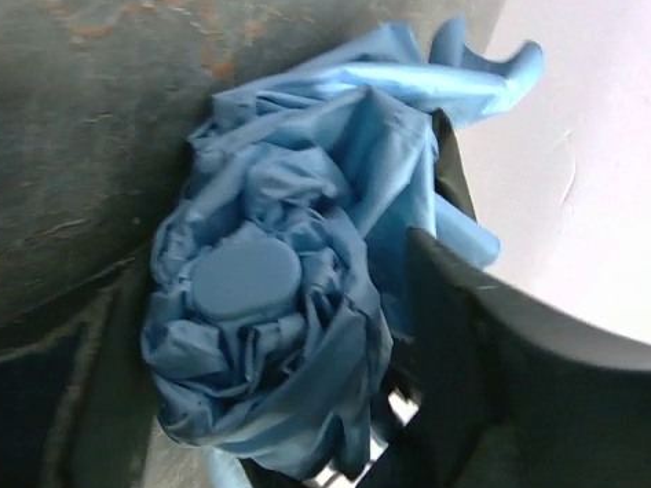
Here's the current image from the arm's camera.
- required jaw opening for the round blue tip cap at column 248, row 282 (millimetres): 23
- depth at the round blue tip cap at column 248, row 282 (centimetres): 12
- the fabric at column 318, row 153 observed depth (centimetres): 14
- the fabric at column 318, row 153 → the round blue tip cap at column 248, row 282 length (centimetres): 4
